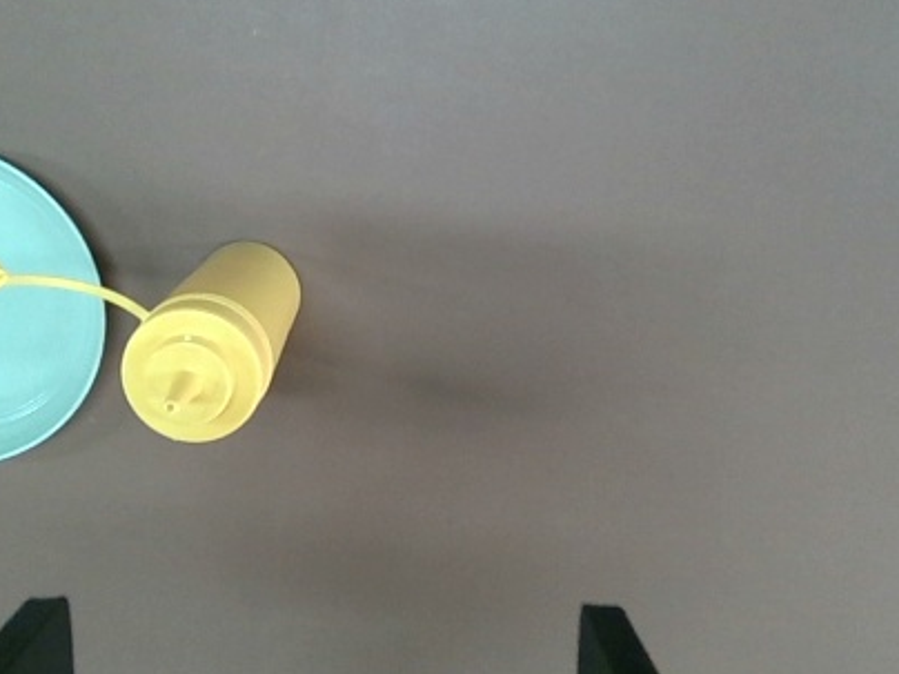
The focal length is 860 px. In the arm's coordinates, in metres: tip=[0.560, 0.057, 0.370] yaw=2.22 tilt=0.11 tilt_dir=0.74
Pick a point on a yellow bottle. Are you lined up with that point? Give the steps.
Yellow bottle: pixel (199, 359)
Going straight down, the gripper lands at: (360, 271)
Gap right in the picture ~ -0.066 m
Gap up in the picture ~ -0.006 m
Picture right, in the arm's axes = (cos(yaw), sin(yaw)) = (cos(2.22), sin(2.22)) = (-0.605, 0.797)
Picture up, in the arm's axes = (-sin(yaw), cos(yaw)) = (-0.797, -0.605)
Move = gap right * picture right + gap up * picture up = -0.066 * (-0.605, 0.797) + (-0.006) * (-0.797, -0.605) = (0.045, -0.049) m
Goal = tip + move = (0.560, 0.057) + (0.045, -0.049) = (0.605, 0.008) m
Length of the move = sqrt(0.045**2 + (-0.049)**2) = 0.067 m
Lined up (within 0.02 m)? 0.067 >= 0.02, so no
